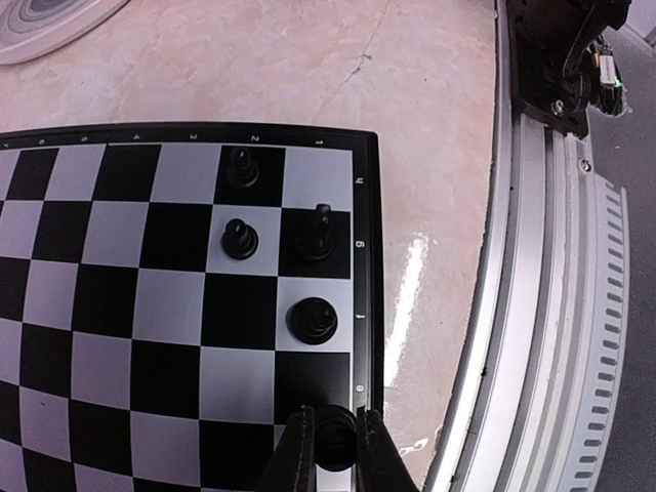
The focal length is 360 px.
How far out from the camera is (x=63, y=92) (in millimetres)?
182

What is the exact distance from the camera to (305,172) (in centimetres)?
16.9

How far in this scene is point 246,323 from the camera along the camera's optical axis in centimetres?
14.6

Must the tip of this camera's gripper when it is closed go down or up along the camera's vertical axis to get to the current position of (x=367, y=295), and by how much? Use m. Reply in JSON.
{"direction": "up", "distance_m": 0.029}

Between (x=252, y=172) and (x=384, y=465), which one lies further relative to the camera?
(x=252, y=172)

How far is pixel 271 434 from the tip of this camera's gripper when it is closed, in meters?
0.055

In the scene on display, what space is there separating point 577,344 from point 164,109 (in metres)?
0.285

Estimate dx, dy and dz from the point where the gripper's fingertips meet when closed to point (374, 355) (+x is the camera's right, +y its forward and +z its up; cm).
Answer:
(1.8, 5.7, 0.4)

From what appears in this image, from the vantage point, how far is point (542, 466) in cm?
15.7

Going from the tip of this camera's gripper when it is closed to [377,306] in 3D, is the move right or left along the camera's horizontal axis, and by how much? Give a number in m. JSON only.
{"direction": "right", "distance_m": 0.020}

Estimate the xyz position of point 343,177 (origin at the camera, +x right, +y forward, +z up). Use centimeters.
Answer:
(0.7, 17.1, 3.3)

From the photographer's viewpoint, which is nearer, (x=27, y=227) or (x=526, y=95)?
(x=27, y=227)

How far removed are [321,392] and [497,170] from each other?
165 millimetres

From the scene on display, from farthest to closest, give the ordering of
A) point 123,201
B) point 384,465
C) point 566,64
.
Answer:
point 566,64 > point 123,201 > point 384,465

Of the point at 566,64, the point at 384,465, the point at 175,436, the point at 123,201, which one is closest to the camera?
the point at 384,465

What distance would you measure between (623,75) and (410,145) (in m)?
0.306

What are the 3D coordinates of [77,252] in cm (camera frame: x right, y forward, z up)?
(-11.9, 14.3, -0.3)

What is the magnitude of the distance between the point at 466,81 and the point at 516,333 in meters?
0.170

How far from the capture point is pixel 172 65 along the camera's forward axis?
0.196m

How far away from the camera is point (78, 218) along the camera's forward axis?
147 mm

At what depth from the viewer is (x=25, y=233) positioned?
5.53 inches

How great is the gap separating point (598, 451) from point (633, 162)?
23.5 centimetres

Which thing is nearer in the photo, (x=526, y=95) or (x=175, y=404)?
(x=175, y=404)

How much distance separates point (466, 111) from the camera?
0.707ft

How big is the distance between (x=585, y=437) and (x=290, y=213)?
0.221 metres

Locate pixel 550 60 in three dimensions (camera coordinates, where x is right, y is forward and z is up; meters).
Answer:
(0.179, 0.228, 0.150)

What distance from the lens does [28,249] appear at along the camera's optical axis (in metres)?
0.139
